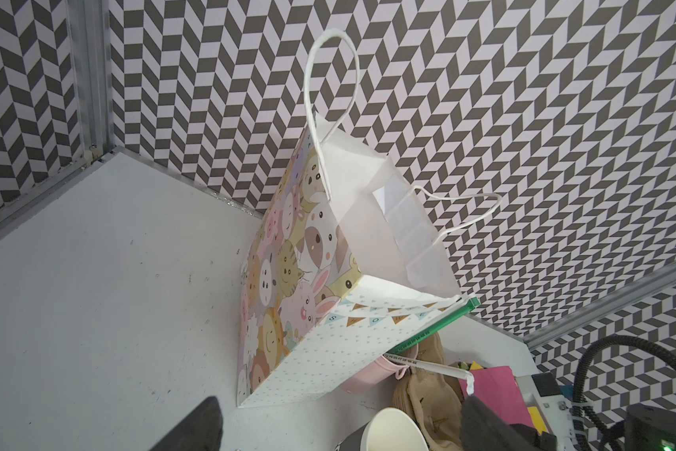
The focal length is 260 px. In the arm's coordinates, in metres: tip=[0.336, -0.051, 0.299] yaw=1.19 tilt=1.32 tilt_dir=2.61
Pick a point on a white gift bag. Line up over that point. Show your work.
White gift bag: pixel (350, 281)
Spot straight below the gripper: below the picture
Gap right in the picture: about 0.024 m
Gap up in the picture: about 0.082 m
Picture right, in the arm's axes = (cos(yaw), sin(yaw)) = (cos(1.19), sin(1.19)) = (0.372, 0.928)
Picture up, in the arm's axes = (-sin(yaw), cos(yaw)) = (-0.928, 0.372)
Move = gap right * picture right + gap up * picture up = 0.024 * (0.372, 0.928) + 0.082 * (-0.928, 0.372) = (-0.067, 0.053) m
New position = tip + move = (0.336, -0.051) + (-0.067, 0.053) = (0.269, 0.002) m
Distance to move = sqrt((-0.067)^2 + 0.053^2) = 0.085 m
Lined up already (within 0.02 m)? 0.085 >= 0.02, so no
